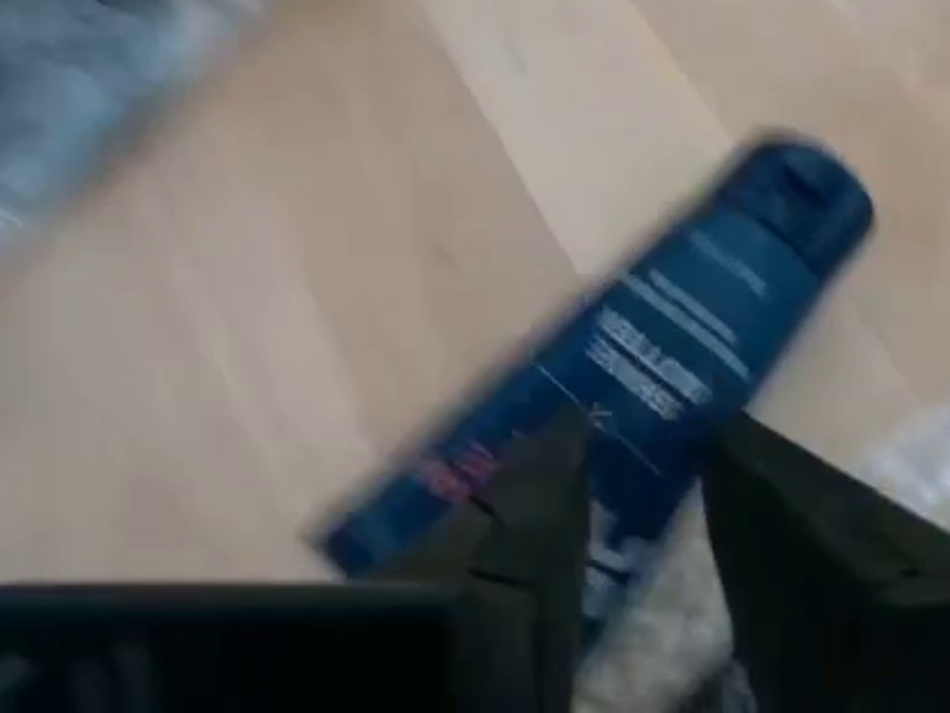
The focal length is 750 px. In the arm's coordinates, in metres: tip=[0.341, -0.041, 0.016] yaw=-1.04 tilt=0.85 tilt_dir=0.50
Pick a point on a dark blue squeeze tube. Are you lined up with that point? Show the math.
Dark blue squeeze tube: pixel (624, 373)
Where the gripper would land if lowered vertically: (646, 436)
Gap right in the picture ≈ -0.003 m
Gap up in the picture ≈ 0.009 m
Picture right, in the arm's axes = (cos(yaw), sin(yaw)) = (cos(-1.04), sin(-1.04)) = (0.506, -0.862)
Picture up, in the arm's axes = (-sin(yaw), cos(yaw)) = (0.862, 0.506)
Move = gap right × picture right + gap up × picture up = -0.003 × (0.506, -0.862) + 0.009 × (0.862, 0.506) = (0.006, 0.007) m
Goal = tip + move = (0.341, -0.041) + (0.006, 0.007) = (0.347, -0.034) m
Length of the move = √(0.006² + 0.007²) = 0.009 m
Lined up (within 0.02 m)? 0.009 < 0.02, so yes
